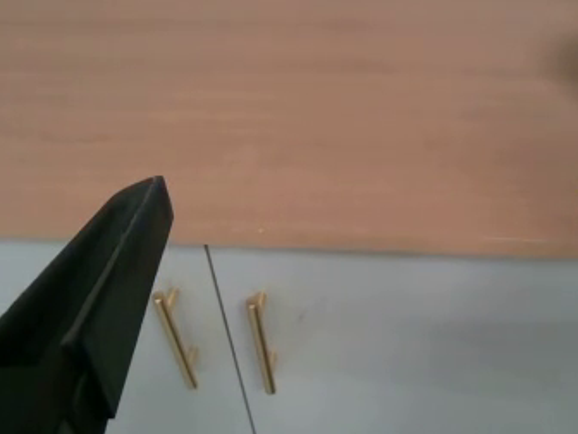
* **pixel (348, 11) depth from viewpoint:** 72.2 centimetres.
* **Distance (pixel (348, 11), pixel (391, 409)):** 49.6 centimetres.
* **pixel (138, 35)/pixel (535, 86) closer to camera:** Pixel (535, 86).
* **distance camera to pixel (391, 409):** 62.3 centimetres.
